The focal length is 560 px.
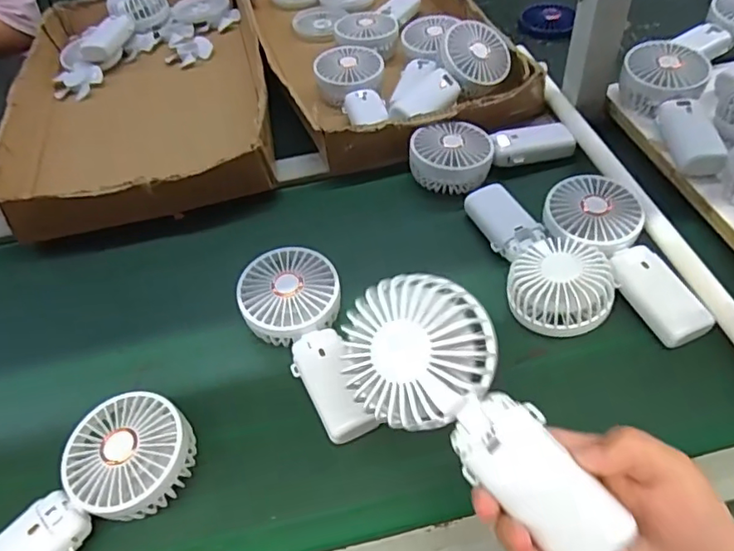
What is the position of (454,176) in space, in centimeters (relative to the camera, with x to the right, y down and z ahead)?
(9.1, -10.2, 58.6)

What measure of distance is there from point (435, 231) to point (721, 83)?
359 mm

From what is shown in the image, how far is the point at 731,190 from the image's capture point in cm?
51.8

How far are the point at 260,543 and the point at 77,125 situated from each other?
0.599m

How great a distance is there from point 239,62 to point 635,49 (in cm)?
51.5

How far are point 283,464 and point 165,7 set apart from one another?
0.760 metres

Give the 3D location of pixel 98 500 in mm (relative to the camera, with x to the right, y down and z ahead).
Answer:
(-186, 157, 389)

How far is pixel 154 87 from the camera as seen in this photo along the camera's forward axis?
80.8 cm

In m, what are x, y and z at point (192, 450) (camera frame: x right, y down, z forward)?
(-0.132, 0.133, 0.427)

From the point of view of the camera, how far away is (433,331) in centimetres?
30.2

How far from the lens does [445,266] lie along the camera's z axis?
0.581m

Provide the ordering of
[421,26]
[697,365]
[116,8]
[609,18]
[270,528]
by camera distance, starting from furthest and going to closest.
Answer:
[116,8], [421,26], [609,18], [697,365], [270,528]

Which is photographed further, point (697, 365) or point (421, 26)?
point (421, 26)

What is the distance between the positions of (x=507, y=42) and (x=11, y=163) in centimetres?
59.7

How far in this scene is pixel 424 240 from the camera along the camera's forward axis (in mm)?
599

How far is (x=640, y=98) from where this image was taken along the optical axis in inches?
23.92

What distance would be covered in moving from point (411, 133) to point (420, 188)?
6.0 centimetres

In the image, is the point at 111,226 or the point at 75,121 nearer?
the point at 111,226

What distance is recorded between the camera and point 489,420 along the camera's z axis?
293 mm

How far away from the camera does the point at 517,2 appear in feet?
3.018

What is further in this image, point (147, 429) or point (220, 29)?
point (220, 29)

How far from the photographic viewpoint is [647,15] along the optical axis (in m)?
0.796

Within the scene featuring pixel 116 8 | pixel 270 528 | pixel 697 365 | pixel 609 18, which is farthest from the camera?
pixel 116 8
